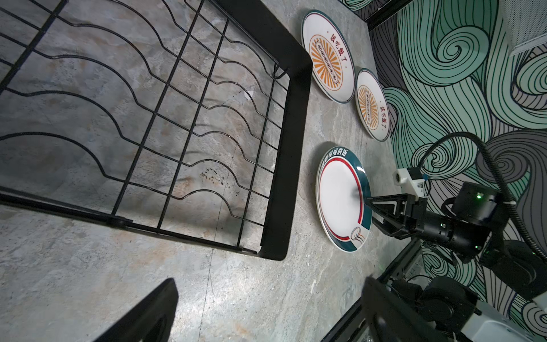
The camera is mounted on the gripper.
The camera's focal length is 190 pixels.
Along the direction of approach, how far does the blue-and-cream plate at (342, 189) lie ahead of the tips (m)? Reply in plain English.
Along the tool axis, the blue-and-cream plate at (342, 189) sits beyond the tool tip by 0.305 m.
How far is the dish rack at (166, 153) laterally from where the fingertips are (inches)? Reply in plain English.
The lateral move that lines the hand up with the dish rack at (166, 153) is 4.4 in to the left.
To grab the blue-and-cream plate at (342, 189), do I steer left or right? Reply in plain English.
To grasp the blue-and-cream plate at (342, 189), the jaws have to slide right.
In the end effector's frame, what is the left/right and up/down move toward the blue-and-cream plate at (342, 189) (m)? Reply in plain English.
Aligning the claw with the blue-and-cream plate at (342, 189) in the end effector's frame takes 0.167 m to the right and 0.129 m down.
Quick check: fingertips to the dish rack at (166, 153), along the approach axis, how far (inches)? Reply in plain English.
Along the tool axis, the dish rack at (166, 153) sits beyond the tool tip by 5.4 in.
